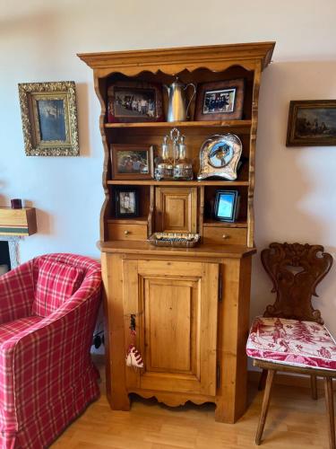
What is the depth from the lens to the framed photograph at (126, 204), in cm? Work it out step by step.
Edge pixels: (126, 187), (126, 217)
True size across the line of sight ≈ 17.9 cm
Apparent size = 217 − 187 = 30 px
Focal length ≈ 330 px
Distance from the camera = focal length × true size / apparent size = 330 × 17.9 / 30 = 196.9 cm
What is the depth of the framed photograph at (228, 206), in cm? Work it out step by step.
Edge pixels: (227, 189), (227, 222)
True size across the line of sight ≈ 17.9 cm
Apparent size = 222 − 189 = 33 px
Distance from the camera = focal length × true size / apparent size = 330 × 17.9 / 33 = 179.0 cm
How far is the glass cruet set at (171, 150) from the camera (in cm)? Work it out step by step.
Edge pixels: (174, 127), (174, 179)
True size across the line of sight ≈ 29.5 cm
Apparent size = 179 − 127 = 52 px
Distance from the camera = focal length × true size / apparent size = 330 × 29.5 / 52 = 187.2 cm
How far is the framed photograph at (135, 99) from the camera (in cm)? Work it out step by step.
Edge pixels: (107, 101), (162, 101)
True size across the line of sight ≈ 31.0 cm
Apparent size = 162 − 107 = 55 px
Distance from the camera = focal length × true size / apparent size = 330 × 31.0 / 55 = 186.0 cm
